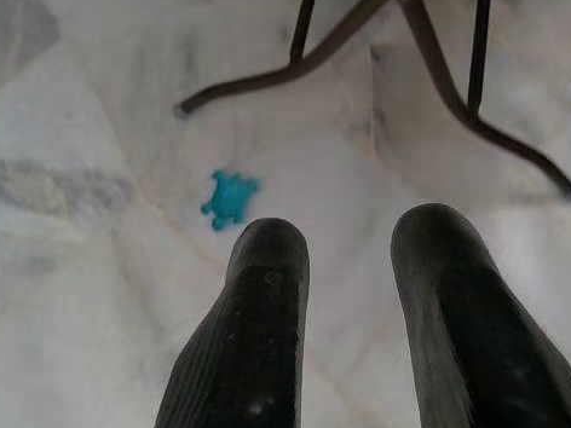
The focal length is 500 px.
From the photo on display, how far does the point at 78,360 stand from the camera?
70.8 centimetres

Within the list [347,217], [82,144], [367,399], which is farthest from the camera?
[82,144]

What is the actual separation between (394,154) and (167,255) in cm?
38.0

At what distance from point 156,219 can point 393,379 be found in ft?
1.366

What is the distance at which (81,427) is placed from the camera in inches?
26.81

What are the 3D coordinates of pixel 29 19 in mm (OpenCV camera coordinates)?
(-456, -347, 909)

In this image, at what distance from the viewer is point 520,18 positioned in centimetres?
84.6

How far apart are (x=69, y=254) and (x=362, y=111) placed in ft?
1.646

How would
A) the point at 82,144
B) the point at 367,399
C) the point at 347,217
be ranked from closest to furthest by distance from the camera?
the point at 367,399 < the point at 347,217 < the point at 82,144

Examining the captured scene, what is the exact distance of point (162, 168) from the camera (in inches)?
30.96

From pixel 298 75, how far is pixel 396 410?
1.518 feet

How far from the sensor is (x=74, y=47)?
88.2 cm

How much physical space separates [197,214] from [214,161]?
0.090 meters

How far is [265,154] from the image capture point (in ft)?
2.560

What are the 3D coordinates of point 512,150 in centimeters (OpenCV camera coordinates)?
(29.7, -8.3, 62.9)

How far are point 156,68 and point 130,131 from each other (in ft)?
0.405

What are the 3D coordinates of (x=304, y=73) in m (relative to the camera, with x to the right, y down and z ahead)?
(0.024, -0.181, 0.636)

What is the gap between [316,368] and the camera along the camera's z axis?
673 mm

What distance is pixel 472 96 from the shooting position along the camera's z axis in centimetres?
63.1

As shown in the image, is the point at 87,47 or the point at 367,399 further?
the point at 87,47

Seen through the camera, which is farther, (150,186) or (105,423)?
(150,186)

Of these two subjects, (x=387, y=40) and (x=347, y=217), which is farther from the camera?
(x=387, y=40)

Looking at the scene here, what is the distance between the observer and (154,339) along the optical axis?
2.318 ft
